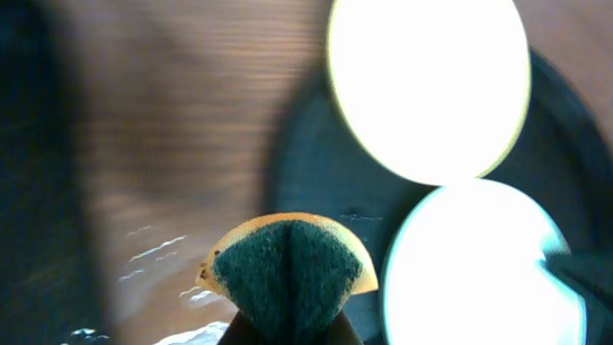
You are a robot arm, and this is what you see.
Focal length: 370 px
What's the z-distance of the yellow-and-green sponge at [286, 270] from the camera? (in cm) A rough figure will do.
Approximately 7cm
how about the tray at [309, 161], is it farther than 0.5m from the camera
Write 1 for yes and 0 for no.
0
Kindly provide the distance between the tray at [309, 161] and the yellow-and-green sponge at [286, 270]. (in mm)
Approximately 194mm
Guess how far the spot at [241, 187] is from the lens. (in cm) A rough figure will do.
Approximately 25cm
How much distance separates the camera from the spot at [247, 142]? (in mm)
Approximately 255mm
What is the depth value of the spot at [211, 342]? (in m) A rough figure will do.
Approximately 0.22m
